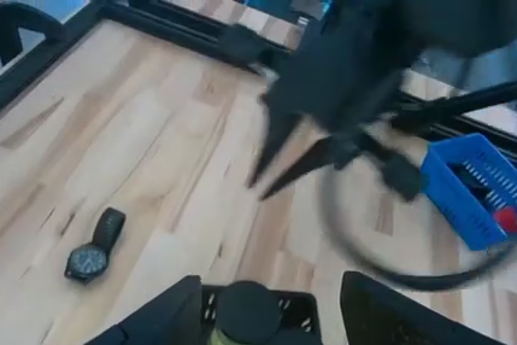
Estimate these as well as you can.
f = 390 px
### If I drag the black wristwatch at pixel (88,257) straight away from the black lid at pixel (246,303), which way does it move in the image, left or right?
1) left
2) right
1

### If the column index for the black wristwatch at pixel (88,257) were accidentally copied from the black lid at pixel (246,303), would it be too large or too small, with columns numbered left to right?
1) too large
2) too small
1

